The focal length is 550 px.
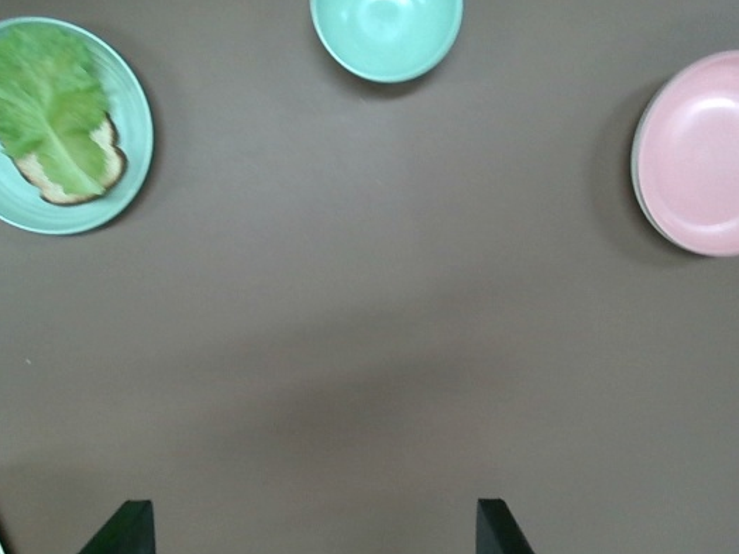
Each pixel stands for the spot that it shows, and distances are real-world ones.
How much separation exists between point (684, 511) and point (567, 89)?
503 mm

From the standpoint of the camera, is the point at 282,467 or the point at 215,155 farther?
the point at 282,467

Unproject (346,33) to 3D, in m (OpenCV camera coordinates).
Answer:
(-0.023, -0.232, 0.529)

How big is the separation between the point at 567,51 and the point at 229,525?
625 millimetres

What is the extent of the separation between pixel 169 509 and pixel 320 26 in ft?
1.749

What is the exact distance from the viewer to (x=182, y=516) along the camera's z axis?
0.599 m

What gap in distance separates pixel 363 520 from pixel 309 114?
1.477ft

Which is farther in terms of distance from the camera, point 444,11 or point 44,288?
point 44,288

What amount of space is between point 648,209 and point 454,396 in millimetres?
279

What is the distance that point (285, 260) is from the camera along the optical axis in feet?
1.875

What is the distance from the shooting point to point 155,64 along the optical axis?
53.9 cm

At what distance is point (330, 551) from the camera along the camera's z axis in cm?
61.6

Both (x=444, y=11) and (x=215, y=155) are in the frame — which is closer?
(x=444, y=11)

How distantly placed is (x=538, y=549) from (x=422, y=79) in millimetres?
545

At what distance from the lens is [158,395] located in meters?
0.580

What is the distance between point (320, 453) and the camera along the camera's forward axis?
600mm

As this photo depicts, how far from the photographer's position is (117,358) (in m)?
0.572

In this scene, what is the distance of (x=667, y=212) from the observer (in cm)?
58.1

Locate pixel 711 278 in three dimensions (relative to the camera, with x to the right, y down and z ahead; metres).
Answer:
(0.373, 0.002, 0.606)

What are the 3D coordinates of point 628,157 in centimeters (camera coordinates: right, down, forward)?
(26.9, -12.5, 58.3)

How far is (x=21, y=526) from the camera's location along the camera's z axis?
1.931 ft

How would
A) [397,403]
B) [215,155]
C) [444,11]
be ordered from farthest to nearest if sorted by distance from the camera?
[397,403] > [215,155] > [444,11]

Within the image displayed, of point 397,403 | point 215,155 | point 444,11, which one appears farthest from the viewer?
point 397,403
